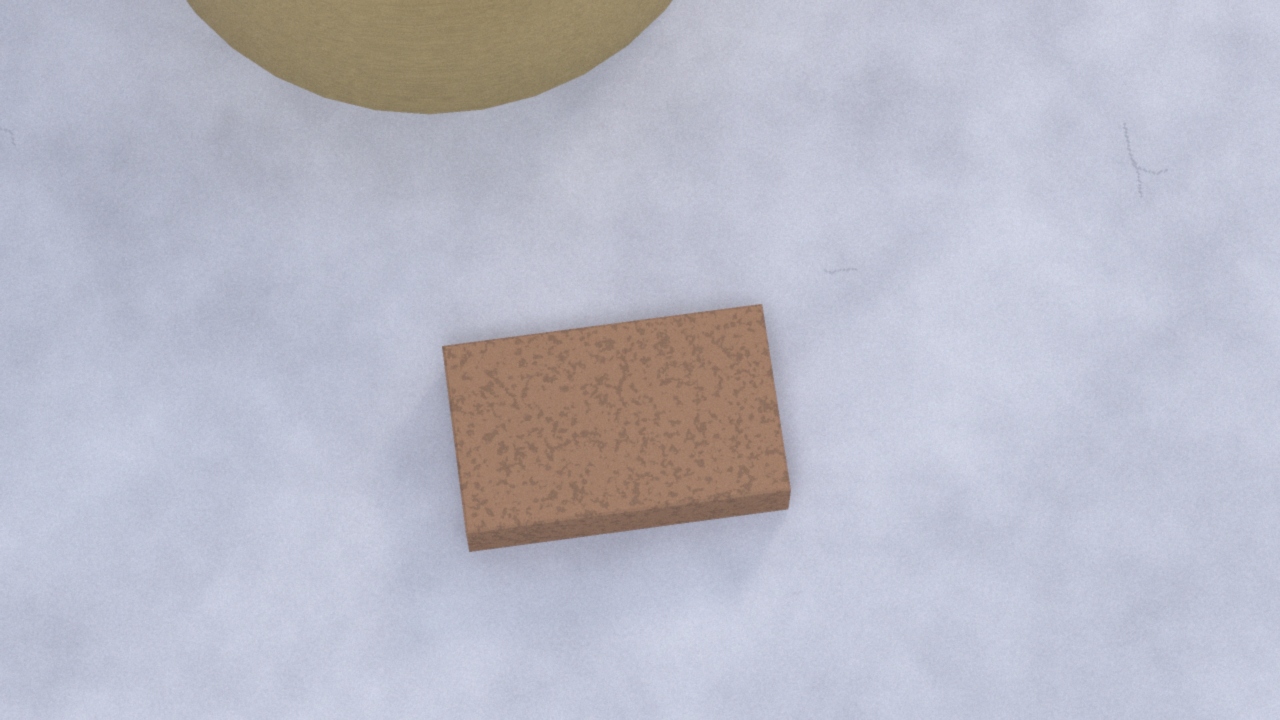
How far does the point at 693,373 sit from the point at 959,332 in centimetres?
8.8

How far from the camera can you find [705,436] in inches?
45.69

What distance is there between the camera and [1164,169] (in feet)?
3.972

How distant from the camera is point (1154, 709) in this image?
1160 millimetres

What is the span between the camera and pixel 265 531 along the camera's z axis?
1.177 metres

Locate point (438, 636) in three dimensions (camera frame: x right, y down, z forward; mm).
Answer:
(-61, 83, 1167)

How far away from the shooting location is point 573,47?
1.192 meters

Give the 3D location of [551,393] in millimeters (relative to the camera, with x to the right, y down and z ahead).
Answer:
(-27, 10, 1165)

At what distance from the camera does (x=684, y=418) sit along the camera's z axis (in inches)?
45.76

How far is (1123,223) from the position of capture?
1205 mm

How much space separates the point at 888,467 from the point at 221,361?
207 millimetres

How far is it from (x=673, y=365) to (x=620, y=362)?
0.052ft

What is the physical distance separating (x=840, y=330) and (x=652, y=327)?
6.3cm

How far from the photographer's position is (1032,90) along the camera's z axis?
1.218m

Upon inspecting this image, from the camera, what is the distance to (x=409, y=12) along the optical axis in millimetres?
1130

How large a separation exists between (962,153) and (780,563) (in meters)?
0.144

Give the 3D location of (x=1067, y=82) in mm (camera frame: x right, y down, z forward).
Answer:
(134, -87, 1219)

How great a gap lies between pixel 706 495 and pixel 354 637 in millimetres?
115
